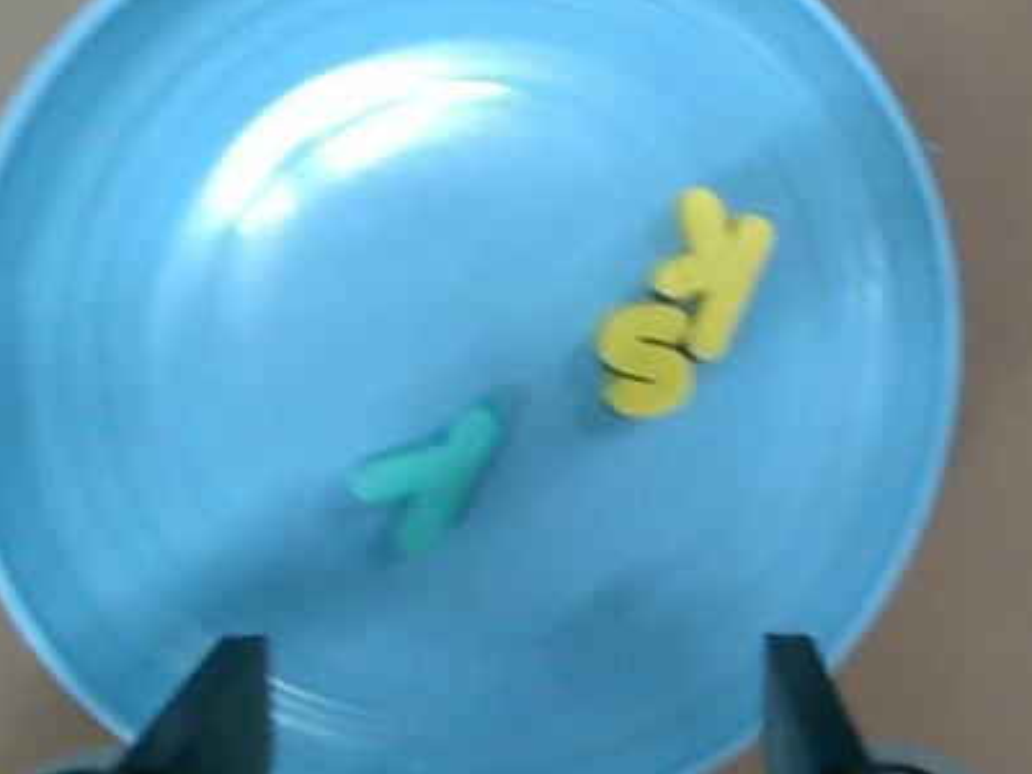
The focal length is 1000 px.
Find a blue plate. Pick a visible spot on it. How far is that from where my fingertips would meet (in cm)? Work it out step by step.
Where the fingertips would meet: pixel (518, 670), depth ≈ 16.4 cm
Blue plate: pixel (58, 179), depth ≈ 18.4 cm
Forward = object depth − fingertip depth = 18.4 − 16.4 = 2.0 cm
Right of the fingertips ≈ -8.6 cm
Down from the fingertips ≈ -8.3 cm
Total distance = √(forward² + right² + down²) = √(2.0² + (-8.6)² + (-8.3)²) = 12.1 cm
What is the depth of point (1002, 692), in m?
0.25
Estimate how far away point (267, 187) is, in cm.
20.0
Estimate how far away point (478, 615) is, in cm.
21.9
